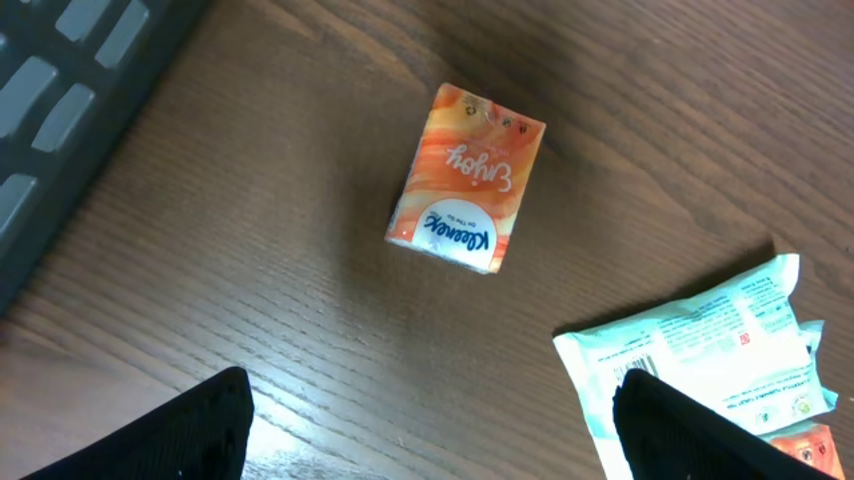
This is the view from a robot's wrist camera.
What left/right and up/down correction puts the small orange tissue pack dead ahead of the jaws?
Right: 17 mm, up: 12 mm.

What forward distance along the gripper's axis separates the fingertips from the small orange tissue pack?
(1) 185 mm (2) 70 mm (3) 43 mm (4) 114 mm
4

